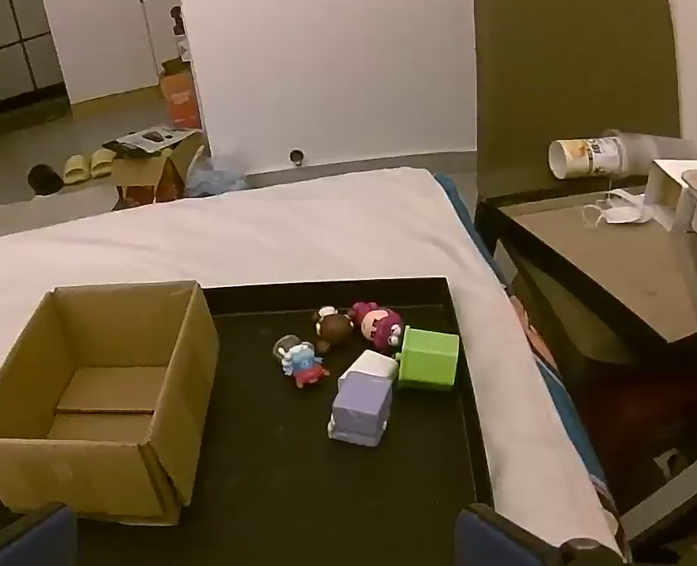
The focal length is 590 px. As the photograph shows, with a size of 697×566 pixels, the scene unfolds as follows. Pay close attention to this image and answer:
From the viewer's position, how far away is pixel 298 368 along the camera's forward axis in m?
0.485

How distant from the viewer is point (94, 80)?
2377mm

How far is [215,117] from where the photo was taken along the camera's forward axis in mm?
1567

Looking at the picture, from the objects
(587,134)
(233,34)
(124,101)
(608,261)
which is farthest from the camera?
(124,101)

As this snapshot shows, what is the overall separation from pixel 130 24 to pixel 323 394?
2.351 meters

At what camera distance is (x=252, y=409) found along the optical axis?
46.4 centimetres

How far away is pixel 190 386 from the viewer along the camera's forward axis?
1.326 ft

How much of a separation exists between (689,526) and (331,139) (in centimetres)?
135.3

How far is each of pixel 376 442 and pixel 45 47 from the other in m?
2.997

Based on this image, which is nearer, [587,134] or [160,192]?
[587,134]

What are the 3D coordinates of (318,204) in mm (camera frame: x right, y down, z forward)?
(-37, -101, 752)

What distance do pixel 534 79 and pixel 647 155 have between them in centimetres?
20.0

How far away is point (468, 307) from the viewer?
21.37 inches

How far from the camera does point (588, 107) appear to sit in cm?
80.9

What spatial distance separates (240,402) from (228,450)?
5.1 centimetres

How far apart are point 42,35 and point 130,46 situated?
682 millimetres

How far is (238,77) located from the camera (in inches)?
59.39

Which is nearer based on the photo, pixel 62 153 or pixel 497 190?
pixel 497 190

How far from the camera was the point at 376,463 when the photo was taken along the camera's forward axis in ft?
1.361

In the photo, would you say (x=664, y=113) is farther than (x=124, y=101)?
No

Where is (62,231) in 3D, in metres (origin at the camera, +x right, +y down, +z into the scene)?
(-0.390, -0.081, 0.742)

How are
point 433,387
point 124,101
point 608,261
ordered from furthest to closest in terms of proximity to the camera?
1. point 124,101
2. point 608,261
3. point 433,387

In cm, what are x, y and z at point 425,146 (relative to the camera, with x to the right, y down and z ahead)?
(23.3, -40.8, 171.4)
